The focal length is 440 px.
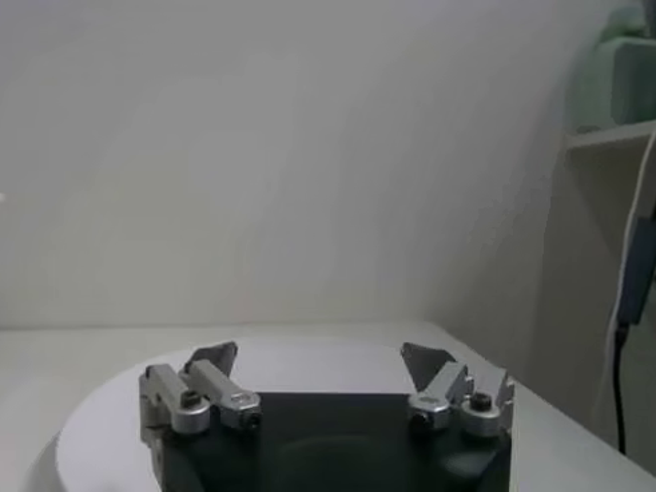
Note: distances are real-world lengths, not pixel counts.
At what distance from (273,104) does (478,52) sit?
32.0 centimetres

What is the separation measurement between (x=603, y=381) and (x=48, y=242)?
935 millimetres

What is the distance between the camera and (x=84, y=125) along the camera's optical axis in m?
0.58

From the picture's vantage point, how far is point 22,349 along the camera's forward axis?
0.52m

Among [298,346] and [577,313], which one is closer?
[298,346]

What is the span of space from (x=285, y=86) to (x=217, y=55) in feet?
0.34

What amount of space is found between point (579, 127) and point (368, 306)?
43.5 cm

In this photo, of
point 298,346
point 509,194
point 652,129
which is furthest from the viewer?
point 509,194

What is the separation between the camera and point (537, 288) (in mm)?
747

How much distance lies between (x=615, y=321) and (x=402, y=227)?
297 mm

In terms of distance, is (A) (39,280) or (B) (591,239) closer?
(A) (39,280)

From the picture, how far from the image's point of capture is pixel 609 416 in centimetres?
74.6

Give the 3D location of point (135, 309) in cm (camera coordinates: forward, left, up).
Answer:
(62.8, 28.5, -9.4)

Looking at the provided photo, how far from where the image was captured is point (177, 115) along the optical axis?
0.60 meters

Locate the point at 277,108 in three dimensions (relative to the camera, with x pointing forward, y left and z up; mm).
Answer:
(625, 74, 196)

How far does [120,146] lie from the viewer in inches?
23.31

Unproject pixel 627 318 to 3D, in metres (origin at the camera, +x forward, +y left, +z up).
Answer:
(0.543, -0.357, -0.087)

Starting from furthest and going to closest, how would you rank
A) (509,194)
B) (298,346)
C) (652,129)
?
(509,194)
(652,129)
(298,346)

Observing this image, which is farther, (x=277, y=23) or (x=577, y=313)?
(x=577, y=313)

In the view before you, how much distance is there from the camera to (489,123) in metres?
0.69

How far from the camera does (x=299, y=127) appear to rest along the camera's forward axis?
2.083 ft

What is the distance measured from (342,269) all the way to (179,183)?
0.898 feet

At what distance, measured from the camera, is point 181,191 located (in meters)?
0.62
